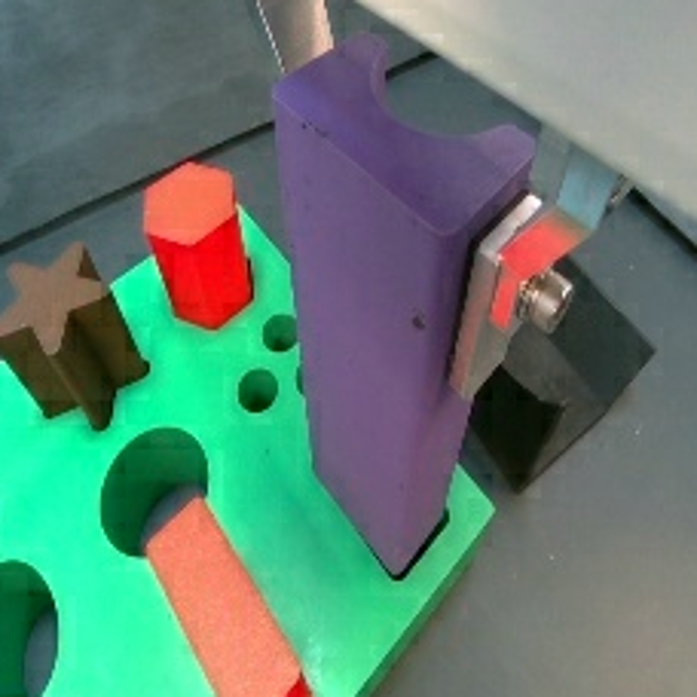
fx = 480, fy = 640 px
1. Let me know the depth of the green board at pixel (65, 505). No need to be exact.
roughly 0.23m
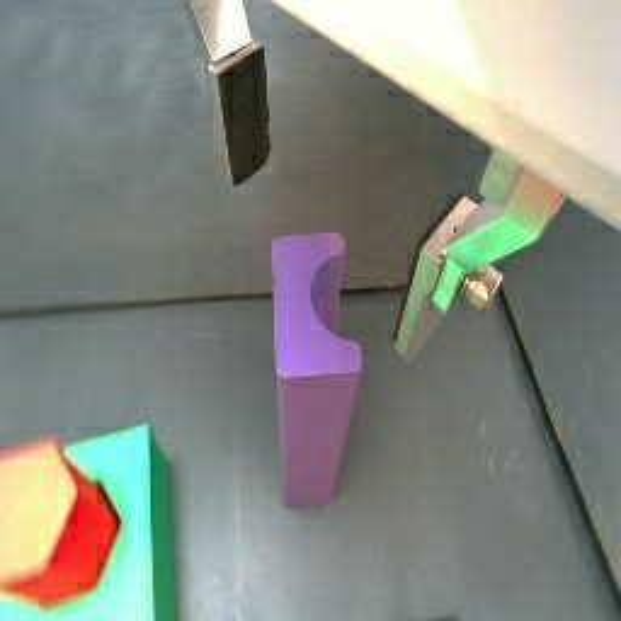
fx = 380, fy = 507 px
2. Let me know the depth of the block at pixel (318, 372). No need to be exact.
roughly 0.15m
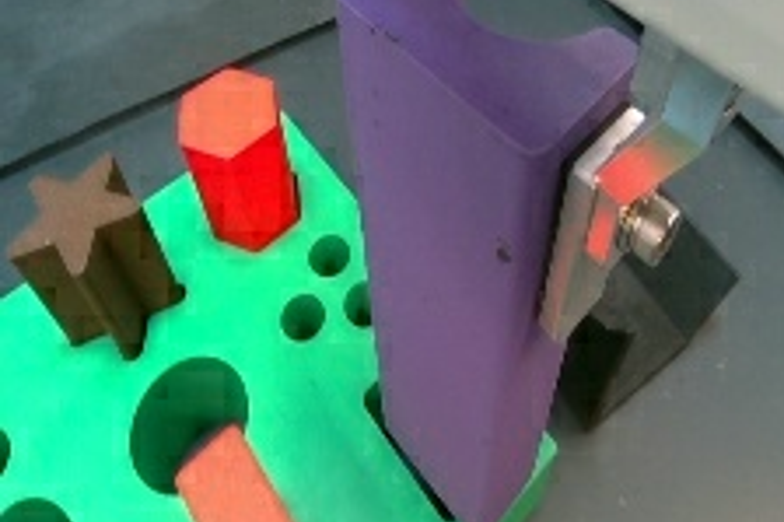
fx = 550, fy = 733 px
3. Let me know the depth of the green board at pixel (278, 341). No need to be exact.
roughly 0.27m
